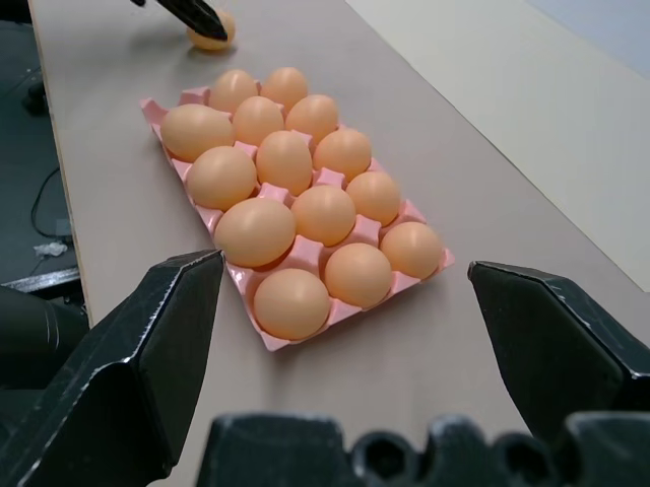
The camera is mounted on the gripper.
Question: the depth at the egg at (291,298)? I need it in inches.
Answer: Judging by eye, the egg at (291,298) is 8 inches from the camera.

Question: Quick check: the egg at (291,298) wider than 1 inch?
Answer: yep

